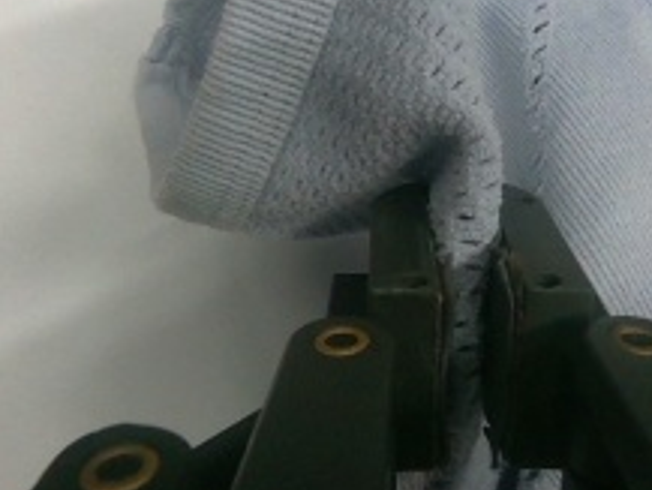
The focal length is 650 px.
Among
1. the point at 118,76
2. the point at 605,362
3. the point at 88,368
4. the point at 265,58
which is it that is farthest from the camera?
the point at 118,76

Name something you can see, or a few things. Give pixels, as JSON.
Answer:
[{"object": "garment", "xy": [596, 109]}]

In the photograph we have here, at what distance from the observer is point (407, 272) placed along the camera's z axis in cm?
8.3

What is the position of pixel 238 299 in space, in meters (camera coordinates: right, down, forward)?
(-0.026, 0.017, 0.208)

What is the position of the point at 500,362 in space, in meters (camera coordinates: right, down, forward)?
(0.023, 0.015, 0.084)

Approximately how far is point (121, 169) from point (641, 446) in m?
0.191

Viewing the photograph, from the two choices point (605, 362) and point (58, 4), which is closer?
point (605, 362)

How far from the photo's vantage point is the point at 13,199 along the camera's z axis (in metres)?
0.210

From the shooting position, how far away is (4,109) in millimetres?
220

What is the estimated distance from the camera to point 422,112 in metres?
0.093

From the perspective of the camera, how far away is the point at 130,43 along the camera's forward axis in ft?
0.764

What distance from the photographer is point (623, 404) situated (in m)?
0.061

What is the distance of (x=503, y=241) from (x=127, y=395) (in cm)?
13.7

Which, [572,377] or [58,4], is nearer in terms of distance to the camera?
[572,377]

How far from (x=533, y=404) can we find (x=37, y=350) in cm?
16.0

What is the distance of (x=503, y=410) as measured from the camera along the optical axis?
3.20 inches

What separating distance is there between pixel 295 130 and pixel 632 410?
59 millimetres

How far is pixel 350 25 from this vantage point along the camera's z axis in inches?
3.52
